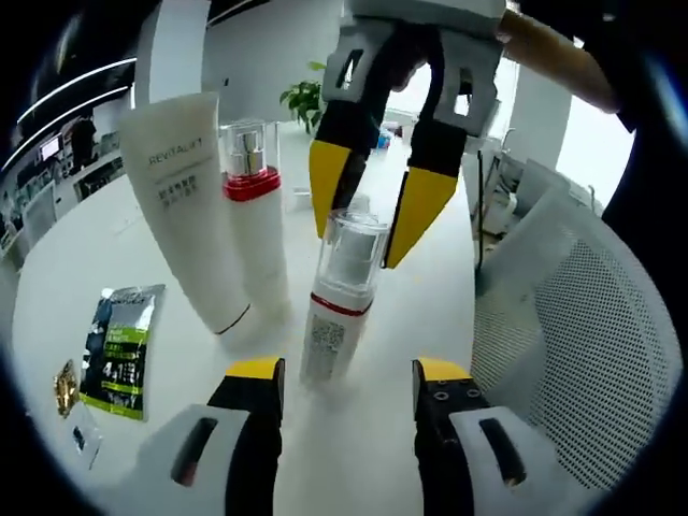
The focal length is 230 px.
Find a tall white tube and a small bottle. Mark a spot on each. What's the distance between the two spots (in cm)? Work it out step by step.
Tall white tube: pixel (185, 147), depth ~ 7.7 cm
Small bottle: pixel (355, 241), depth ~ 9.1 cm
Offset across the image ~ 9.2 cm
Depth offset = 9.1 - 7.7 = 1.4 cm
Distance = sqrt(offset across the image**2 + depth offset**2) = sqrt(9.2**2 + 1.4**2) = 9.3 cm
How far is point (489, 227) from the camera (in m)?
1.776
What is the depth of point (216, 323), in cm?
13.8
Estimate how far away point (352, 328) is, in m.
0.107
